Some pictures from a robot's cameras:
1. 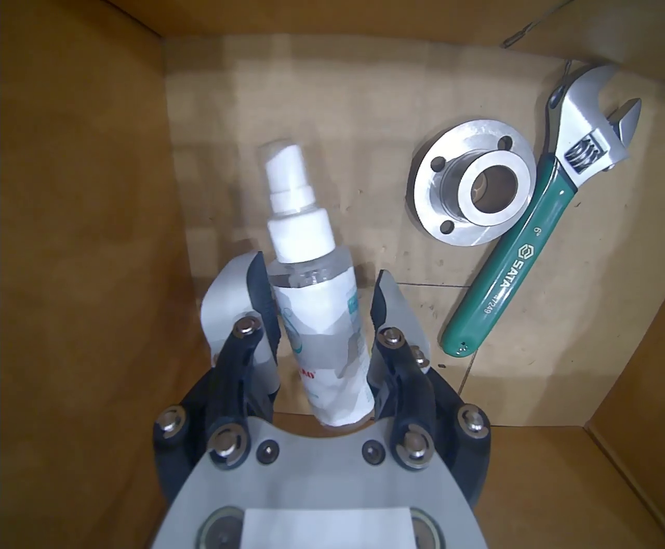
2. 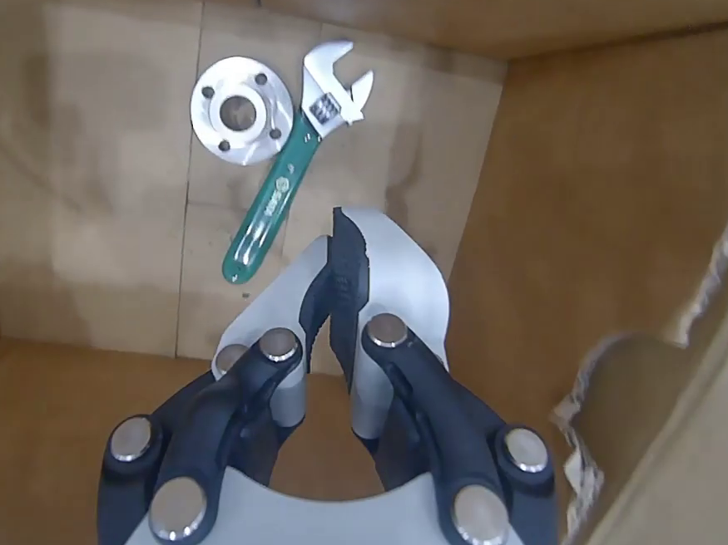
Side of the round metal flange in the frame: left.
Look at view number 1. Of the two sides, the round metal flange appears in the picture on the right.
